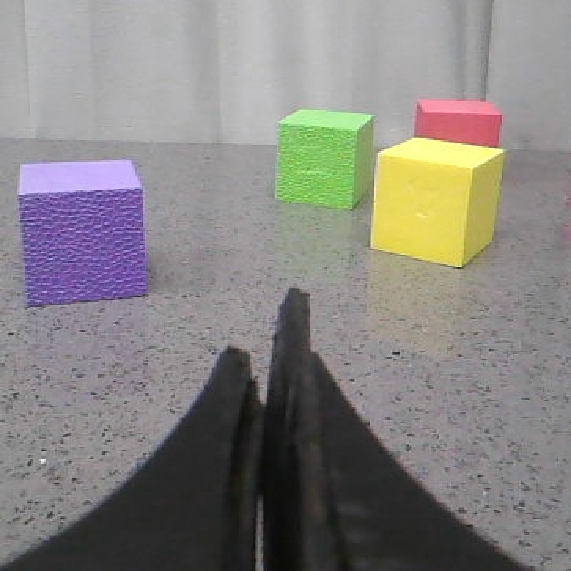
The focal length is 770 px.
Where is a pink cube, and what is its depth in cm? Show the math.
Position in the image: (471, 123)
Edge pixels: (415, 114), (500, 125)
Span in the image = sqrt((500 - 415)^2 + (125 - 114)^2) = 86 px
True span ≈ 6.7 cm
Distance from the camera = focal length * true span / span in the image = 770 * 6.7 / 86 = 60.0 cm
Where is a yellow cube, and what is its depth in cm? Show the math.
Position in the image: (436, 186)
Edge pixels: (374, 193), (495, 210)
Span in the image = sqrt((495 - 374)^2 + (210 - 193)^2) = 122 px
True span ≈ 7.8 cm
Distance from the camera = focal length * true span / span in the image = 770 * 7.8 / 122 = 49.2 cm
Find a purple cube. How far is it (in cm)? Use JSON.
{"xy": [79, 206], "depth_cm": 38.4}
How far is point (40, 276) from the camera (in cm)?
39.0
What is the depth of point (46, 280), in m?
0.392
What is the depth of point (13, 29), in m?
0.724
